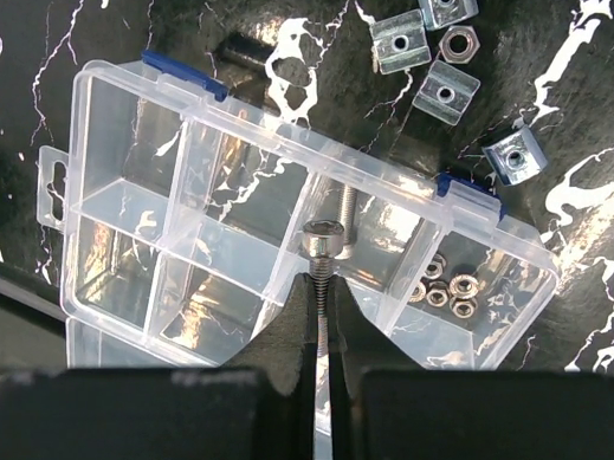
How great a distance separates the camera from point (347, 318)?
10.5 cm

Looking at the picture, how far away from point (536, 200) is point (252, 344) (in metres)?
0.150

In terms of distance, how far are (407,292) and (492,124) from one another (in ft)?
0.248

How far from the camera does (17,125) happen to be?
0.810 feet

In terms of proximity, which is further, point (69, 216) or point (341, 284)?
point (69, 216)

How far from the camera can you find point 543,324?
0.216 m

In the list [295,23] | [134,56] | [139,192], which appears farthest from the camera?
[139,192]

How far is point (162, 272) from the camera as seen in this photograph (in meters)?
0.215

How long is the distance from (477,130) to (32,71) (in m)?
0.211

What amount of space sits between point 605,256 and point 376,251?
0.099 meters

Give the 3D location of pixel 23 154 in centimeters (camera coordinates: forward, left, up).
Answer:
(25.5, 15.3, 4.1)

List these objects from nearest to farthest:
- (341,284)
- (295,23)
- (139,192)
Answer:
1. (341,284)
2. (295,23)
3. (139,192)

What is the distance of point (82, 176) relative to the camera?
0.206 meters

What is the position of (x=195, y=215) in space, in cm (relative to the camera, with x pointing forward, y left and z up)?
(22.6, 5.3, 0.7)

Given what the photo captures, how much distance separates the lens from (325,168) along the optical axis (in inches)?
6.63

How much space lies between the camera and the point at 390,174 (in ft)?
0.604

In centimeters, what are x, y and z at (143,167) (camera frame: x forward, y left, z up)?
(23.5, 8.2, 3.1)

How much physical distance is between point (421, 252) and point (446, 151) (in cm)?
4.6

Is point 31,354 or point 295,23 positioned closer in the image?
point 295,23

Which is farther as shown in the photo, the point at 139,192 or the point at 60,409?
the point at 139,192

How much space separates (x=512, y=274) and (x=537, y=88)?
83mm

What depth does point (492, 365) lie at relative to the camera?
188mm

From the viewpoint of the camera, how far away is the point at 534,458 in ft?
0.097
